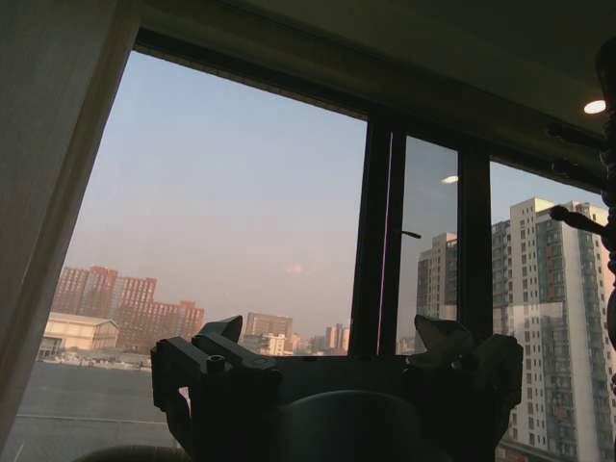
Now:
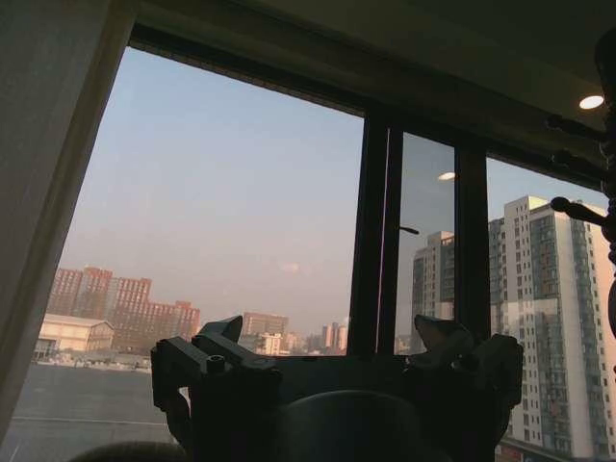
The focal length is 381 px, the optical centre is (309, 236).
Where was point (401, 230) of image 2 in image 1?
[403, 234]
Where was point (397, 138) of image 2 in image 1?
[399, 141]
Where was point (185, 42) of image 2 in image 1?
[190, 47]
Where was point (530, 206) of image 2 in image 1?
[536, 208]
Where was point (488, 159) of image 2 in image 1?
[492, 163]
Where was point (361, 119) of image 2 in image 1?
[364, 123]
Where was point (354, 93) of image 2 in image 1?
[357, 96]
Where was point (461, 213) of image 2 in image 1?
[465, 215]
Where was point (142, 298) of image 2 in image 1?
[147, 298]
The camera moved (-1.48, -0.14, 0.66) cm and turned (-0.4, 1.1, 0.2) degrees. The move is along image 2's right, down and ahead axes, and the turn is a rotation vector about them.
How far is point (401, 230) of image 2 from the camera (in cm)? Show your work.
In image 1: (403, 234)
Lens distortion: small
Corrected for the turn = (403, 234) rotated by (0.4, -1.1, -0.2) degrees = (395, 231)
Shift in x = 395 - 401 = -6 px, too small to triangulate
Depth by eye ≈ 122.7 cm
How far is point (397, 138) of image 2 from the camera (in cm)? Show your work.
In image 1: (399, 141)
Lens distortion: small
Corrected for the turn = (399, 141) rotated by (0.4, -1.1, -0.2) degrees = (391, 138)
Shift in x = 391 - 397 = -6 px, too small to triangulate
Depth by eye ≈ 129.2 cm
